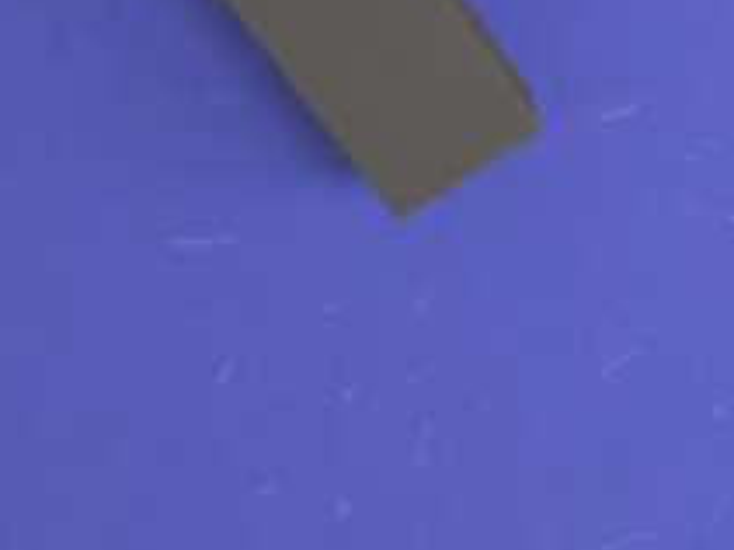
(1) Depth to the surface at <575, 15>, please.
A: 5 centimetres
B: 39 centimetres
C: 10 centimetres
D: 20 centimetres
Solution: B
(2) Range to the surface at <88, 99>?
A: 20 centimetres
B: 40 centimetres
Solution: B
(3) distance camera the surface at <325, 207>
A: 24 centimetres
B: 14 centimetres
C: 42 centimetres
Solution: C
